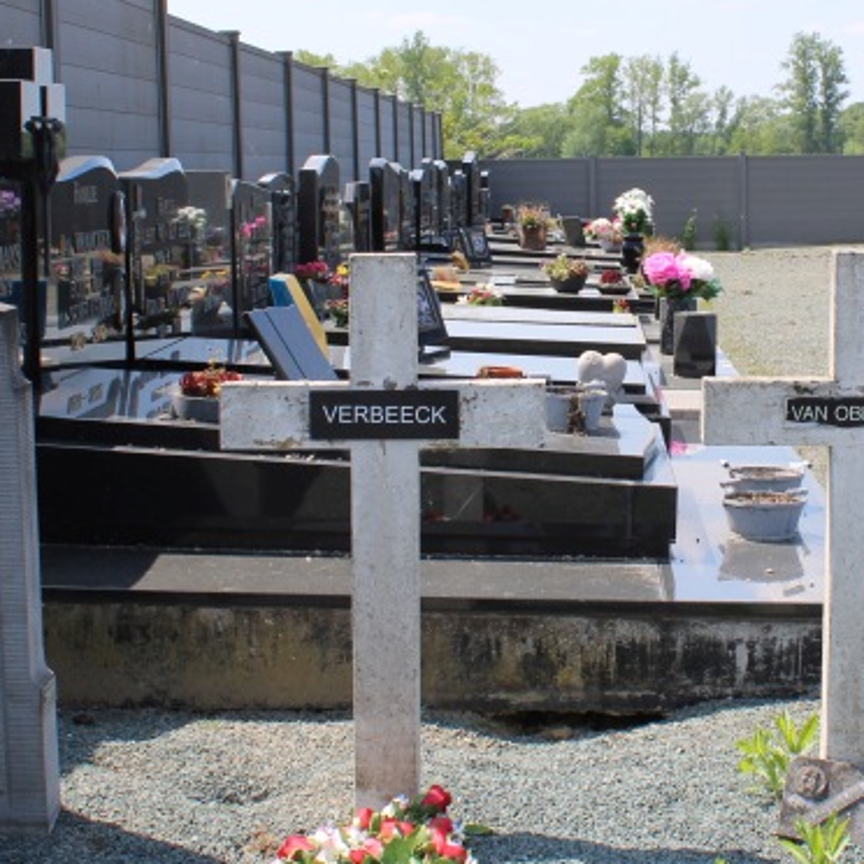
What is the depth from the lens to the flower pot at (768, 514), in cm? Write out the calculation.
Edges: (721, 504), (804, 506)
Real size parallel to the image plane ~ 33.7 cm
Apparent size = sqrt((804 - 721)**2 + (506 - 504)**2) = 83 px
Focal length ~ 1790 px
Depth = focal length * real size / apparent size = 1790 * 33.7 / 83 = 726.8 cm
